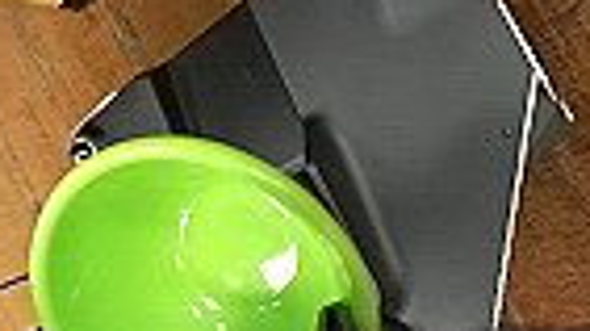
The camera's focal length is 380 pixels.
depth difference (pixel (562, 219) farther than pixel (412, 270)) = 24.0 centimetres
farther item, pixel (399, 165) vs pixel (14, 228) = pixel (14, 228)
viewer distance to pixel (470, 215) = 37.3 centimetres
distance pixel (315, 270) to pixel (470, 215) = 28.4 centimetres
